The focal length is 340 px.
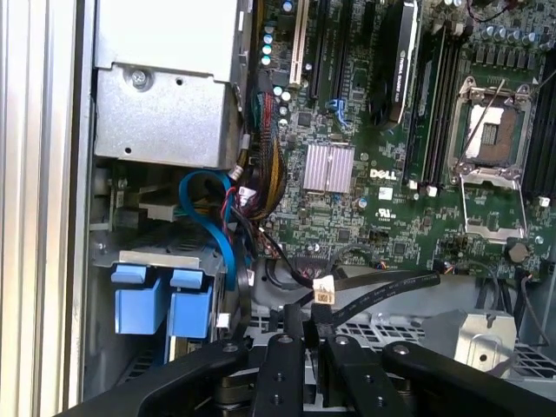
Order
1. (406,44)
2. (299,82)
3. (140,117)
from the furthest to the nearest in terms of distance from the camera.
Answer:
(299,82) > (406,44) > (140,117)

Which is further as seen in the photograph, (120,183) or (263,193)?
(263,193)

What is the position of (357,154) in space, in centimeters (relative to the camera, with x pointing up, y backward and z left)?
(5.5, -32.3, -7.4)

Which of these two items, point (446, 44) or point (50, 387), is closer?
point (446, 44)

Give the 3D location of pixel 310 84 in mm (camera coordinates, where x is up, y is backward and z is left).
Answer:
(115, -309, -29)

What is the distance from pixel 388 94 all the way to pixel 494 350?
8.53 inches

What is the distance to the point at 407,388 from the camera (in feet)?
0.337

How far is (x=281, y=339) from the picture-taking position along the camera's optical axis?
11.7cm

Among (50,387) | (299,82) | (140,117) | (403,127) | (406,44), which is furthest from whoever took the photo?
(50,387)

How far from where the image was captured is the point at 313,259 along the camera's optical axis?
0.331 meters

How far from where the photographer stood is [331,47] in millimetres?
307

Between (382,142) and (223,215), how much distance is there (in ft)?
0.576

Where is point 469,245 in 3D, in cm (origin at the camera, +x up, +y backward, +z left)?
(-3.3, -34.3, -19.2)

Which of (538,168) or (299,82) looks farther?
(538,168)

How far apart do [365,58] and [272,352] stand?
0.287 meters

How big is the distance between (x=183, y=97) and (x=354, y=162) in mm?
194

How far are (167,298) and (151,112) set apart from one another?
0.362 ft

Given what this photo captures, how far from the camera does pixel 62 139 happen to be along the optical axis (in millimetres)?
325

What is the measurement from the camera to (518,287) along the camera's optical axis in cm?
35.2

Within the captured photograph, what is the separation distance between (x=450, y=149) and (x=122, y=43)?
0.952 ft

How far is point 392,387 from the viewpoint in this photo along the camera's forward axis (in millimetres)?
85

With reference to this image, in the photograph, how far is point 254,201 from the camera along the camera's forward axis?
0.265 metres

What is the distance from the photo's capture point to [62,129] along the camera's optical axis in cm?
32.5
